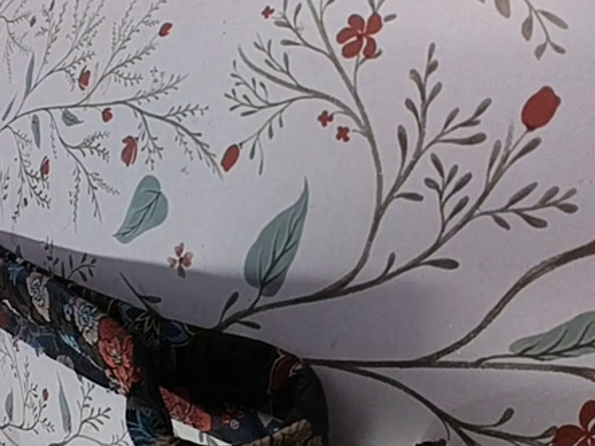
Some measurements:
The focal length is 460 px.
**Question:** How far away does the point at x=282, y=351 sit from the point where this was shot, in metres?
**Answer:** Roughly 0.117 metres.

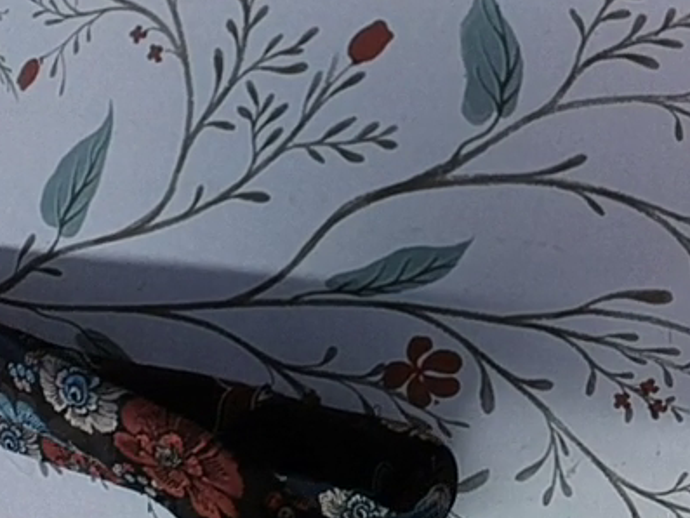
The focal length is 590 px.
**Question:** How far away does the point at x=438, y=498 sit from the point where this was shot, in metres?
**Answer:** Roughly 0.116 metres.

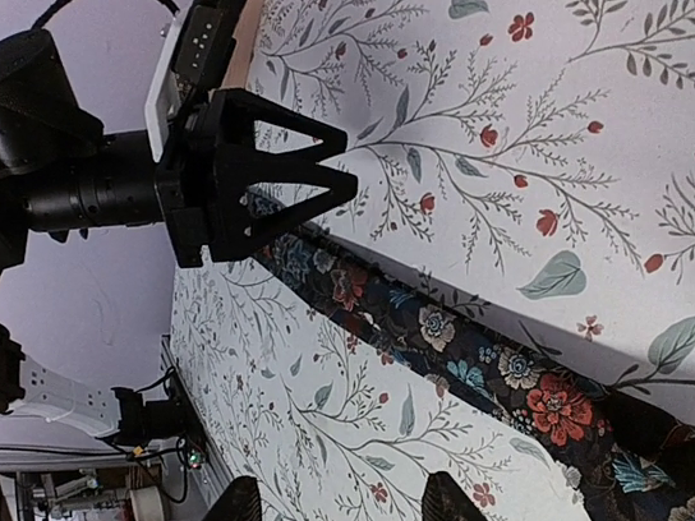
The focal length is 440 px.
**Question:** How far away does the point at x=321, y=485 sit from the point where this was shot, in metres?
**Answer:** Roughly 0.317 metres.

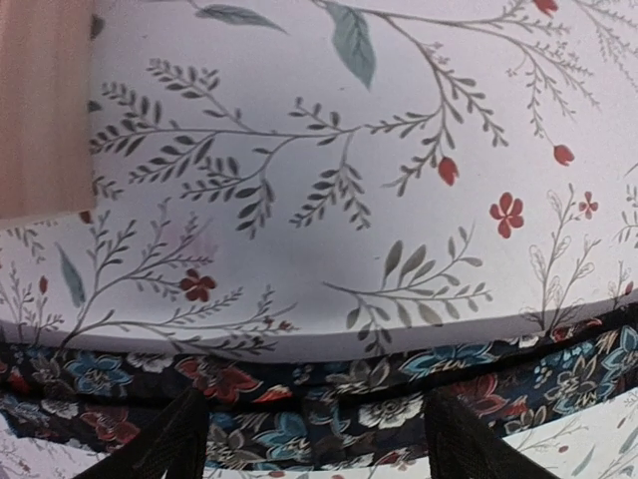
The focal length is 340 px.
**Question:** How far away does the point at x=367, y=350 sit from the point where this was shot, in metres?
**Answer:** Roughly 0.130 metres.

